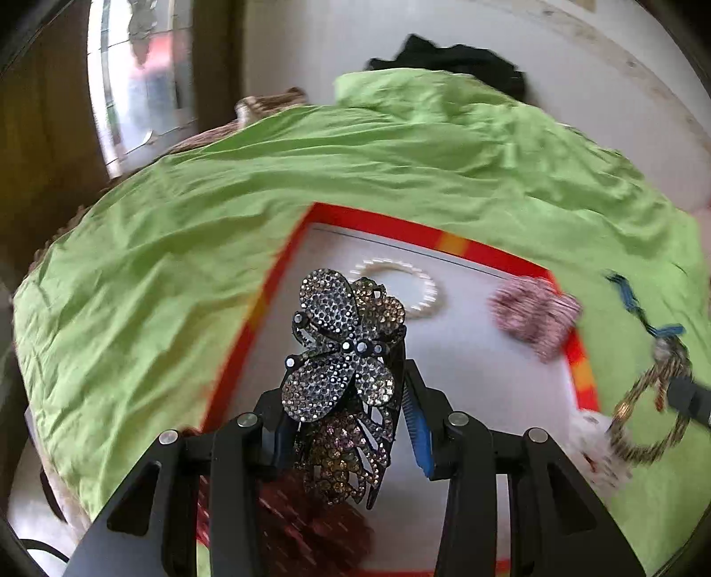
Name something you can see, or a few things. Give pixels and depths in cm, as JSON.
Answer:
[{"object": "red-rimmed tray", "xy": [449, 242], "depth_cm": 25.0}, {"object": "green sheet", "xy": [178, 213], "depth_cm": 23.1}]

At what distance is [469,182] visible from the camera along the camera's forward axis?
1.325 feet

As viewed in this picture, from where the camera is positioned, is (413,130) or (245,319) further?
(413,130)

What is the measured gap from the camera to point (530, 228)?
1.126 feet

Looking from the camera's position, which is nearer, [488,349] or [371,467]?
[371,467]

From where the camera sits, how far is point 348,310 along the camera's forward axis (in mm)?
96

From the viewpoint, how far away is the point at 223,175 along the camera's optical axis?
0.971 ft

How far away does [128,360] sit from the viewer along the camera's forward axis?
0.14 metres

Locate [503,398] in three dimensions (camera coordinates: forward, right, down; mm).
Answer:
(167, 108, 74)

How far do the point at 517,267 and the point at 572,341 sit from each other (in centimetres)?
9.9

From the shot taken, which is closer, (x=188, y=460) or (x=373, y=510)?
(x=188, y=460)

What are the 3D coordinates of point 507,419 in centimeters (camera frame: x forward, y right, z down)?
(15.7, 10.8, 8.6)

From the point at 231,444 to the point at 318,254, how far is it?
0.18m

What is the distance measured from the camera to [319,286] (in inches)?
3.93

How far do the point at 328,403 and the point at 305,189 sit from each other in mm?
272

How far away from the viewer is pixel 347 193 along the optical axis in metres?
0.31

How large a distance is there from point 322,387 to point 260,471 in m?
0.03

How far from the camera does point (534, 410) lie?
16.2 centimetres
